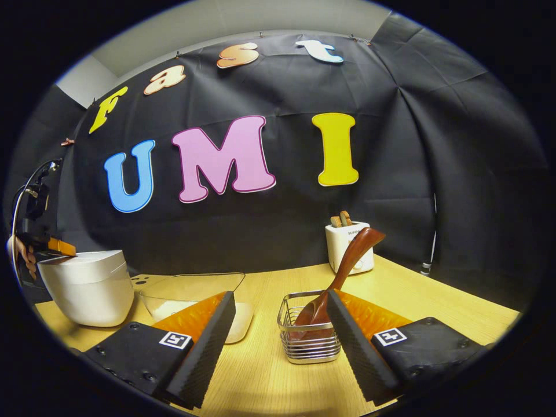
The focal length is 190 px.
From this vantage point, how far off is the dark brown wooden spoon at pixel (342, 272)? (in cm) Approximately 20.0 cm
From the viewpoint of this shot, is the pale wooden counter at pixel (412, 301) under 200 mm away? No
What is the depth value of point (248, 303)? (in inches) Approximately 16.9 in
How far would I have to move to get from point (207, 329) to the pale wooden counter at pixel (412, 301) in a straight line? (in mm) Approximately 403 mm
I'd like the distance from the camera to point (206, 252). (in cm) Approximately 68.3 cm
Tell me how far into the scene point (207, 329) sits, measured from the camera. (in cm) Approximately 7.6 cm
